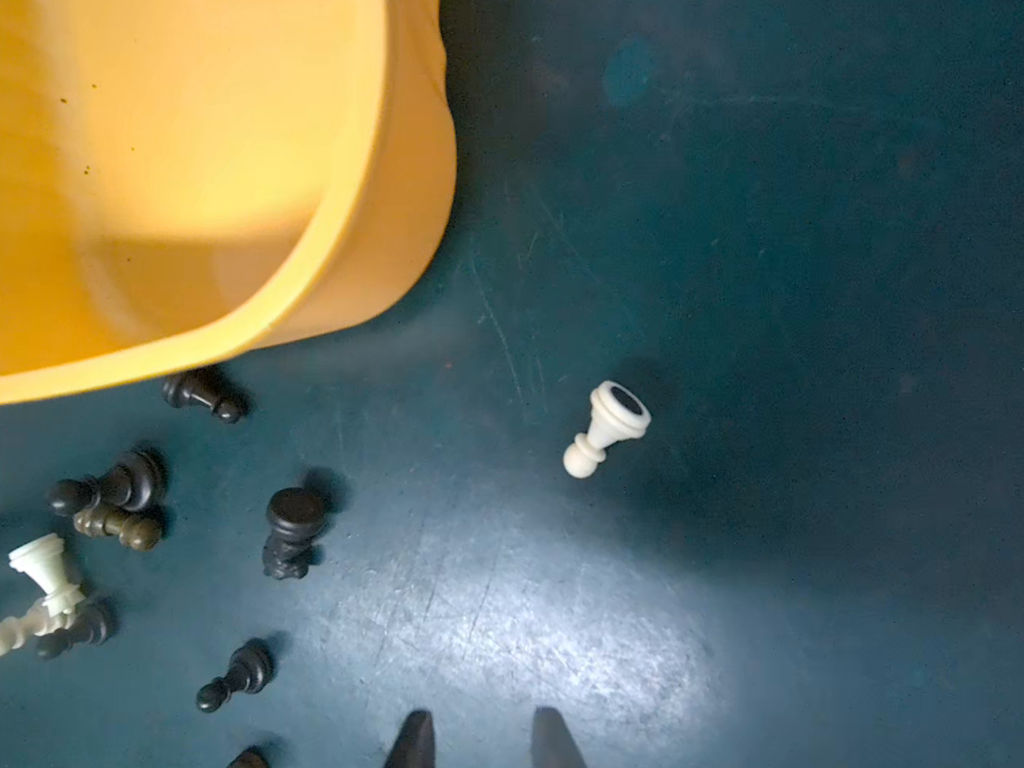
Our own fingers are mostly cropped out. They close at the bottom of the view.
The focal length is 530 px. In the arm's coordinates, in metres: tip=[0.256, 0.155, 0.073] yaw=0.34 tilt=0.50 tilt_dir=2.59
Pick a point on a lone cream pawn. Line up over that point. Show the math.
Lone cream pawn: at (604, 425)
Going straight down, the gripper lands at: (540, 611)
Offset right in the image ≈ 0.018 m
Offset up in the image ≈ 0.052 m
Image right, in the arm's axes = (cos(yaw), sin(yaw)) = (cos(0.34), sin(0.34)) = (0.943, 0.333)
Image up, in the arm's axes = (-sin(yaw), cos(yaw)) = (-0.333, 0.943)
Move = offset right × image right + offset up × image up = 0.018 × (0.943, 0.333) + 0.052 × (-0.333, 0.943) = (0.000, 0.055) m
Target = tip + move = (0.256, 0.155) + (0.000, 0.055) = (0.256, 0.210) m
Distance to move = √(0.000² + 0.055²) = 0.055 m
Already lined up (within 0.02 m)? 0.055 ≥ 0.02, so no
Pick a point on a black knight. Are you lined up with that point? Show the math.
Black knight: at (290, 533)
Going straight down, the gripper lands at: (540, 611)
Offset right in the image ≈ -0.075 m
Offset up in the image ≈ 0.019 m
Image right, in the arm's axes = (cos(yaw), sin(yaw)) = (cos(0.34), sin(0.34)) = (0.943, 0.333)
Image up, in the arm's axes = (-sin(yaw), cos(yaw)) = (-0.333, 0.943)
Move = offset right × image right + offset up × image up = -0.075 × (0.943, 0.333) + 0.019 × (-0.333, 0.943) = (-0.077, -0.007) m
Target = tip + move = (0.256, 0.155) + (-0.077, -0.007) = (0.179, 0.148) m
Distance to move = √((-0.077)² + (-0.007)²) = 0.077 m
Lined up (within 0.02 m)? 0.077 ≥ 0.02, so no
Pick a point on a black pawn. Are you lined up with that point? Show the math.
Black pawn: at (203, 393)
Going straight down, the gripper lands at: (540, 611)
Offset right in the image ≈ -0.111 m
Offset up in the image ≈ 0.059 m
Image right, in the arm's axes = (cos(yaw), sin(yaw)) = (cos(0.34), sin(0.34)) = (0.943, 0.333)
Image up, in the arm's axes = (-sin(yaw), cos(yaw)) = (-0.333, 0.943)
Move = offset right × image right + offset up × image up = -0.111 × (0.943, 0.333) + 0.059 × (-0.333, 0.943) = (-0.124, 0.019) m
Target = tip + move = (0.256, 0.155) + (-0.124, 0.019) = (0.132, 0.174) m
Distance to move = √((-0.124)² + 0.019²) = 0.125 m
Lined up (within 0.02 m)? 0.125 ≥ 0.02, so no
